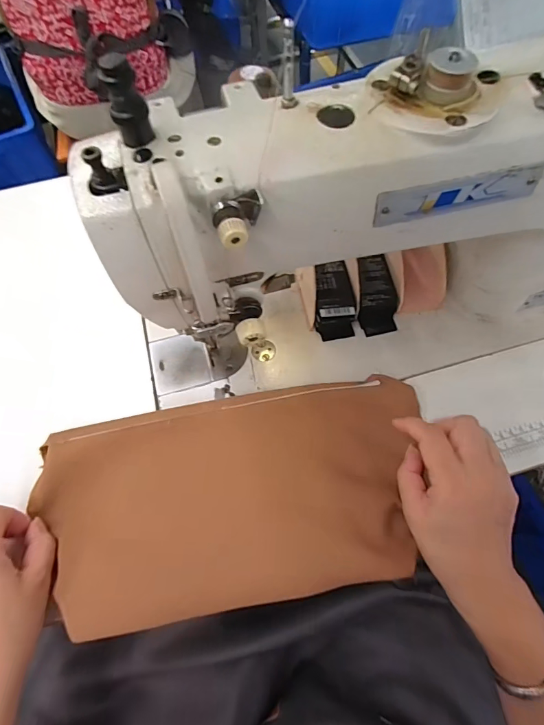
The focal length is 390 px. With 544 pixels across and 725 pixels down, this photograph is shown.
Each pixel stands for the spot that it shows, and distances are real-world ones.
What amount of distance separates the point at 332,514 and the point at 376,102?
28.7 cm

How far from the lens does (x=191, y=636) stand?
0.349m

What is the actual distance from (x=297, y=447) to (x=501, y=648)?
20.0cm

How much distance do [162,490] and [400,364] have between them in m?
0.255

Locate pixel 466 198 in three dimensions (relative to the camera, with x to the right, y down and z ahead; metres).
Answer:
(0.121, -0.102, 0.242)

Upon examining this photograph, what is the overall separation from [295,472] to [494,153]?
0.264 metres

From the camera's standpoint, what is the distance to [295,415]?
0.354 meters

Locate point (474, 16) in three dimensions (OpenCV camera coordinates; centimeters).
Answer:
(24.4, -41.7, 47.1)

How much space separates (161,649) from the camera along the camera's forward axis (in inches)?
13.71

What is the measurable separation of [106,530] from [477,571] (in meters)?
0.285

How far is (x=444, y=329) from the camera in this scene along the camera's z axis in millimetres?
409

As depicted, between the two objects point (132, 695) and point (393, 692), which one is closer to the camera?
point (132, 695)

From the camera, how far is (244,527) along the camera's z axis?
0.319 metres

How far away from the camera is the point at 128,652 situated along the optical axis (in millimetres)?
350

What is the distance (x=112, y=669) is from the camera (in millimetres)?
348

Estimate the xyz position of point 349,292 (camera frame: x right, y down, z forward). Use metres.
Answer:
(0.078, -0.071, 0.393)

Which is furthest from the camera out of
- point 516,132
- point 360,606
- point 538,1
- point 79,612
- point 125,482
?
point 538,1

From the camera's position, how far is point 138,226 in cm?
21.4

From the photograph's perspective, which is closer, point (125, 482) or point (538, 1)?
point (125, 482)

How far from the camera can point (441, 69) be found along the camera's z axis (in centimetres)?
21.3

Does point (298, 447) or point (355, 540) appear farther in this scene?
point (298, 447)

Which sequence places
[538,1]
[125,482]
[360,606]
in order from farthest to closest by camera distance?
[538,1] → [360,606] → [125,482]

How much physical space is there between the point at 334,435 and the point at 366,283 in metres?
0.163
